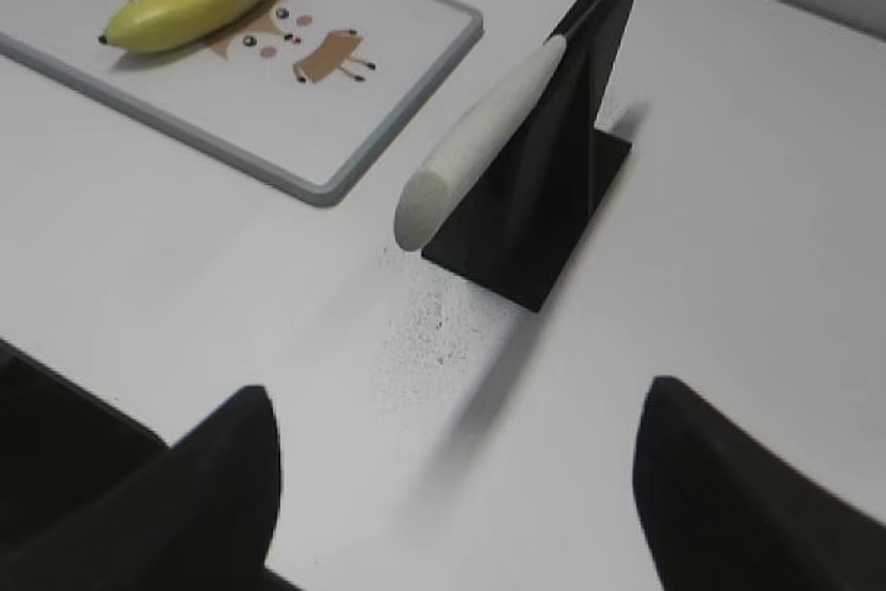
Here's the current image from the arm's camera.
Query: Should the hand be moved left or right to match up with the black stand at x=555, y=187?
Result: right
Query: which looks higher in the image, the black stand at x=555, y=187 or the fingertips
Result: the black stand at x=555, y=187
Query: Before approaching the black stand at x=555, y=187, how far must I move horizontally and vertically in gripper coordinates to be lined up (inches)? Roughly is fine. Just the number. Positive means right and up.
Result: 2, -2
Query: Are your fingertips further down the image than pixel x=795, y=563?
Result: no
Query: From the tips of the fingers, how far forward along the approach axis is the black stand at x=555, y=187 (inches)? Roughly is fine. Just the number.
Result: 13
